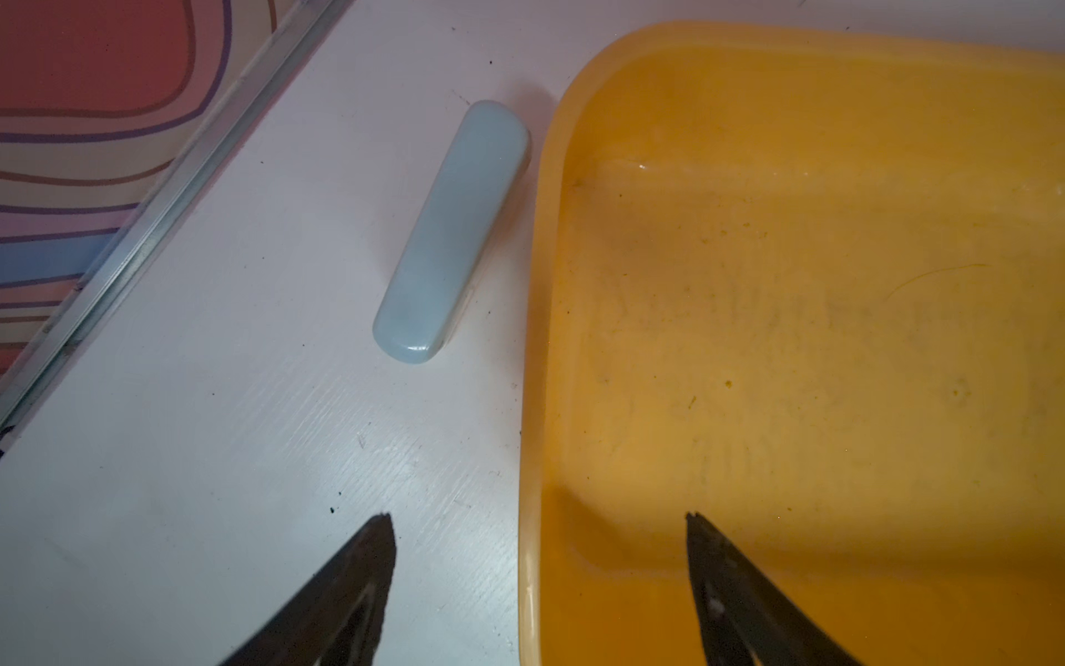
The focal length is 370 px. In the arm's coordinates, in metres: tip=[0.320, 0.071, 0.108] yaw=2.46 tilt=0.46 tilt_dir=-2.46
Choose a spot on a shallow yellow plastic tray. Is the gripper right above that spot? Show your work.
Shallow yellow plastic tray: pixel (796, 352)
Spot straight below the gripper: (524, 486)
Error right in the image ≈ 0.154 m
Error up in the image ≈ 0.034 m
Image right, in the arm's axes = (cos(yaw), sin(yaw)) = (cos(2.46), sin(2.46)) = (-0.777, 0.630)
Image up, in the arm's axes = (-sin(yaw), cos(yaw)) = (-0.630, -0.777)
Move = error right · image right + error up · image up = 0.154 · (-0.777, 0.630) + 0.034 · (-0.630, -0.777) = (-0.141, 0.071) m
Goal = tip + move = (0.320, 0.071) + (-0.141, 0.071) = (0.179, 0.142) m
Distance to move = √((-0.141)² + 0.071²) = 0.158 m
Lined up (within 0.02 m)? 0.158 ≥ 0.02, so no
